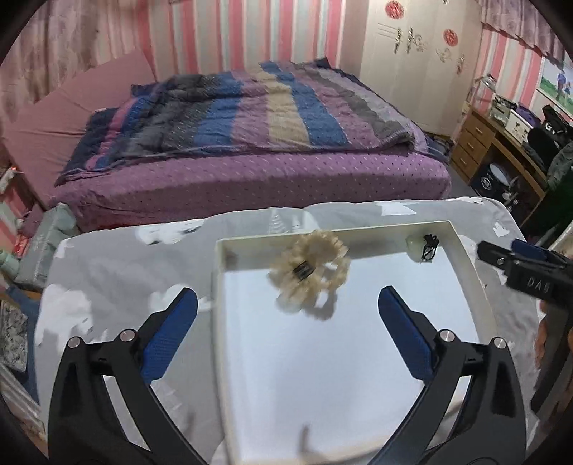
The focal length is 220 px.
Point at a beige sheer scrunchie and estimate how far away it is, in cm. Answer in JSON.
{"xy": [301, 270], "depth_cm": 22.6}
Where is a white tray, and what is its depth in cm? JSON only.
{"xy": [317, 388], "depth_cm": 17.1}
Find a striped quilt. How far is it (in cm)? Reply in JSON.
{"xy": [275, 107], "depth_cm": 103.1}
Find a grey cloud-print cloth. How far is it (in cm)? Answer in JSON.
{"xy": [108, 280], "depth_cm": 21.5}
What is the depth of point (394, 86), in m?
1.717
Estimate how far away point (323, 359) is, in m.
0.190
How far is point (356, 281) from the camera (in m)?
0.244
